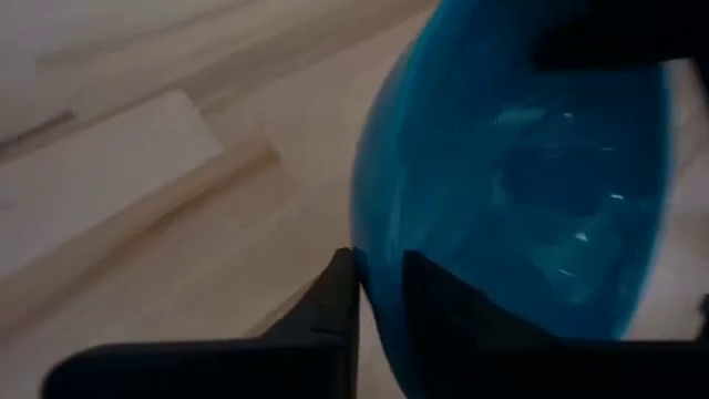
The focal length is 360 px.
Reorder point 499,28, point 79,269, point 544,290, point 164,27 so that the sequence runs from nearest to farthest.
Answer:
point 499,28, point 544,290, point 79,269, point 164,27

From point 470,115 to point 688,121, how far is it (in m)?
0.490

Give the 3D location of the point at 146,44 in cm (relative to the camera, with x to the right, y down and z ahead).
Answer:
(-11.4, -8.5, 19.2)

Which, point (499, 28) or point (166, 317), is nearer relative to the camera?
point (499, 28)

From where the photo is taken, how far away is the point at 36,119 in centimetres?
17.0

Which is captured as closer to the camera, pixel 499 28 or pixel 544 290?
pixel 499 28

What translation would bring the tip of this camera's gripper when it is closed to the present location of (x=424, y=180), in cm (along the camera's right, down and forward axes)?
(1.5, -2.8, 2.3)

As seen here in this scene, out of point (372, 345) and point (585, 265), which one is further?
point (372, 345)

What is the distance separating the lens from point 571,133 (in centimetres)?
15.7

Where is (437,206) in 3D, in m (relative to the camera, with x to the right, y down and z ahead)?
(0.030, 0.001, 0.136)

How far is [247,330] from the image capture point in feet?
0.676

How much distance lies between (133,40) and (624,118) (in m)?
0.245

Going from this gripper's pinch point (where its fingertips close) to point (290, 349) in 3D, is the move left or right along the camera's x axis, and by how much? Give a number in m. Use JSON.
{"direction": "left", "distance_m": 0.017}

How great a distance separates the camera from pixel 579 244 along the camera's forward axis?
0.162 metres

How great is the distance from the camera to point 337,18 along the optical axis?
243 millimetres

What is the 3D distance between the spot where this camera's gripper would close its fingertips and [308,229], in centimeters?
12.3

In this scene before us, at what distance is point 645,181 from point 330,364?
18.7 centimetres

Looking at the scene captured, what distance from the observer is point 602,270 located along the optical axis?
16.1 cm

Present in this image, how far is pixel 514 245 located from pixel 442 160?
0.051 metres

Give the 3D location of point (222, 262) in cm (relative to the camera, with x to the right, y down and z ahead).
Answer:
(-7.6, 3.3, 20.2)

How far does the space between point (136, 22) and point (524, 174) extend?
0.695 feet

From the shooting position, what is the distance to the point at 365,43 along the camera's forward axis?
25.1 centimetres

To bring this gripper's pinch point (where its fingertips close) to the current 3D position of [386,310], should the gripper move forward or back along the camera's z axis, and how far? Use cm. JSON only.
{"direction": "back", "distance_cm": 2.4}

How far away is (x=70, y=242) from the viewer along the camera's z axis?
0.173 meters

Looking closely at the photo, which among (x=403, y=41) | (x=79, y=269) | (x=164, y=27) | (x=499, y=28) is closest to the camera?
(x=499, y=28)

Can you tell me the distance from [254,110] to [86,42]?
8.7 centimetres

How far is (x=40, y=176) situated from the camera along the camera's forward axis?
0.556 feet
